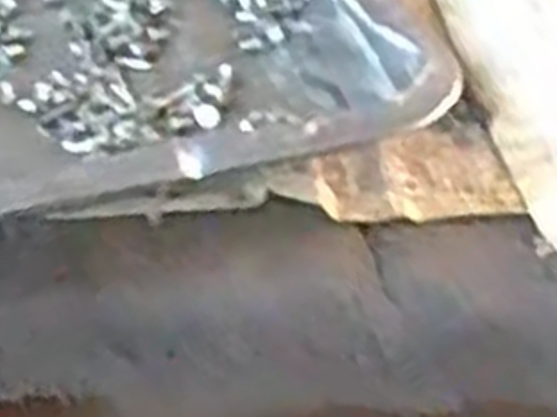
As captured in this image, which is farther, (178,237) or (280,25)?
(280,25)

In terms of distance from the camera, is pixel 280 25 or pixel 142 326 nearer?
pixel 142 326

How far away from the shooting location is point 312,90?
41.9 centimetres

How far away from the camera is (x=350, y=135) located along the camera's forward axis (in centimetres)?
37.2

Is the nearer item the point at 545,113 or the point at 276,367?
the point at 276,367

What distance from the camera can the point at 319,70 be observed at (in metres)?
0.43

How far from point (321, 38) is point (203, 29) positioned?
0.04 m

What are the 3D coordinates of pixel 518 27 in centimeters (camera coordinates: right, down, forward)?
(8.6, -6.5, 45.2)

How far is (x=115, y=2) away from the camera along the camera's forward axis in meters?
0.44

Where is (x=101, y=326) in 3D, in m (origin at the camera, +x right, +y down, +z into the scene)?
(-0.053, 0.035, 0.369)

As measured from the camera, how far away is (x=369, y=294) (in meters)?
0.38

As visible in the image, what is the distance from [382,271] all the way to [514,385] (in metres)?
0.06

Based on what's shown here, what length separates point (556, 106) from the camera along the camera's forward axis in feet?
1.40

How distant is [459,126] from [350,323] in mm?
90

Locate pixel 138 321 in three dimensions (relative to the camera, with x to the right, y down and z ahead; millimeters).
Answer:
(-42, 34, 368)

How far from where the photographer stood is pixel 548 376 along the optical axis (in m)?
0.39

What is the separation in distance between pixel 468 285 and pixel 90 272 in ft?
0.38

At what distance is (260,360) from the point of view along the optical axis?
375 mm

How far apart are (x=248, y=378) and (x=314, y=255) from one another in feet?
0.14

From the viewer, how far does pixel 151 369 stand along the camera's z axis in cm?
37.8
